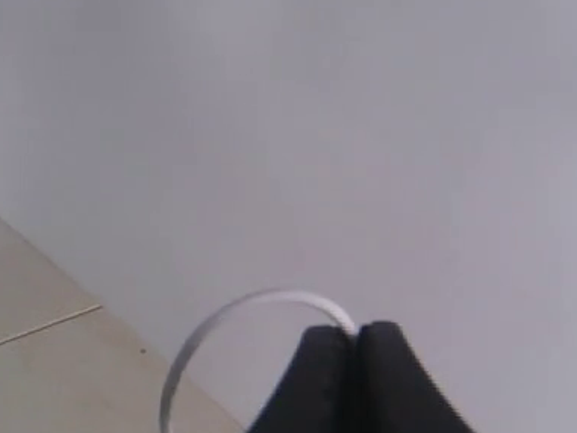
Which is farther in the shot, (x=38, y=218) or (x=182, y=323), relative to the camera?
(x=38, y=218)

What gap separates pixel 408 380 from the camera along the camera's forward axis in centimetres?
9.7

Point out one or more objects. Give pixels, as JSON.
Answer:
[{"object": "cable", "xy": [180, 367]}]

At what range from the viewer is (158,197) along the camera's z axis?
35.94 inches

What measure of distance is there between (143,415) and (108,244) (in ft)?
0.78

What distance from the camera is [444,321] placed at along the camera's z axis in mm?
643

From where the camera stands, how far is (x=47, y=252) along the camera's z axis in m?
1.15

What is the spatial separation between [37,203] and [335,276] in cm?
59.2

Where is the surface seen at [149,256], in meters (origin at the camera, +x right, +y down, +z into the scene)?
(-0.175, 0.050, 0.961)

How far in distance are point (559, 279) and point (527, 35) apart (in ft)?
0.60

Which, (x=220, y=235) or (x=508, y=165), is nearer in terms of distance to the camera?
(x=508, y=165)

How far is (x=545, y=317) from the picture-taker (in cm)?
57.0

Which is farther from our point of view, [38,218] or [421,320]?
[38,218]

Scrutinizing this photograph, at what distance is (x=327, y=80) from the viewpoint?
26.45 inches

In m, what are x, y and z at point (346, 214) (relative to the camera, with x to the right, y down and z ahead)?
(0.054, -0.002, 0.696)

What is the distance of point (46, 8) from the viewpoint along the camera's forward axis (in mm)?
991

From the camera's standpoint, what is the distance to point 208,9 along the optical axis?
2.512ft

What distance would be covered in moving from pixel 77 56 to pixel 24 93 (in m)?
0.16
